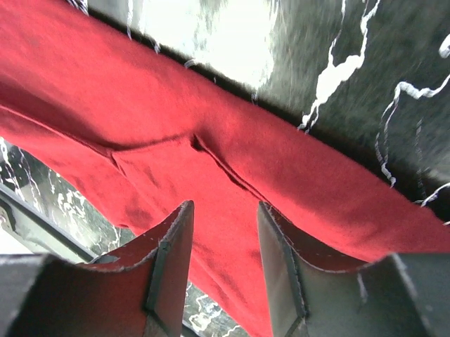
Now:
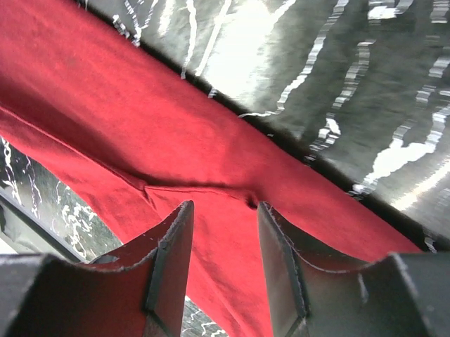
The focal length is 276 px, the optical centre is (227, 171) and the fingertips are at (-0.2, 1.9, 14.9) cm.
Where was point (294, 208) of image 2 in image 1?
[239, 146]
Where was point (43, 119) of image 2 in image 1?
[20, 104]
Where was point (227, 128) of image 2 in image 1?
[169, 76]
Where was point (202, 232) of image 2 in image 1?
[170, 192]
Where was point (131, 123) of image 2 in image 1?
[92, 92]
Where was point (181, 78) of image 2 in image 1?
[127, 37]
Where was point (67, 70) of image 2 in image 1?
[31, 51]
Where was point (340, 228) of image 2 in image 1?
[286, 159]
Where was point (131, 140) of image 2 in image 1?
[95, 109]
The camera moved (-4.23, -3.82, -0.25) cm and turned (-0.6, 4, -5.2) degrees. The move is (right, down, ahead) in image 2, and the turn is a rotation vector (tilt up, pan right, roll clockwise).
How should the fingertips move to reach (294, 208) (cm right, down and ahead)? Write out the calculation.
Same point in image 1: (239, 146)
Lens distortion: small
With the camera's turn undone = (239, 146) rotated by (0.6, -4, 5.2) degrees = (222, 143)
Disparity in x = 222 - 294 = -72 px
Pixels from centre = 222 - 227 = -5 px
Depth = (focal length × move right - pixels from centre × move ahead) / disparity = (276 × (-4.23) - (-5) × (-0.25)) / (-72) = (-1167.48 - 1.25) / (-72) = -1168.73 / (-72) = 16.2 cm
Right of the camera = (x - centre x) × depth / focal length = (294 - 227) × 16.2 / 276 = 3.9 cm
Down from the camera = (y - centre y) × depth / focal length = (208 - 171) × 16.2 / 276 = 2.2 cm
From the fingertips = (right, down, depth) - fingertips = (3.9, 2.2, 16.2) - (-0.2, 1.9, 14.9) = (4.1, 0.3, 1.3) cm
Between the fingers? maybe
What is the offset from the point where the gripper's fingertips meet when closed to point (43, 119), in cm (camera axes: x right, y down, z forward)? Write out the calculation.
Same point in image 1: (20, 104)
Lens distortion: small
With the camera's turn undone = (20, 104) rotated by (0.6, -4, 5.2) degrees = (-5, 76)
Disparity in x = -5 - 43 = -48 px
Pixels from centre = -5 - 227 = -232 px
Depth = (focal length × move right - pixels from centre × move ahead) / disparity = (276 × (-4.23) - (-232) × (-0.25)) / (-48) = (-1167.48 - 58) / (-48) = -1225.48 / (-48) = 25.5 cm
Right of the camera ≈ -17.3 cm
Down from the camera ≈ -4.9 cm
From the fingertips = (right, down, depth) - fingertips = (-17.3, -4.9, 25.5) - (-0.2, 1.9, 14.9) = (-17.1, -6.8, 10.6) cm
Between the fingers? no
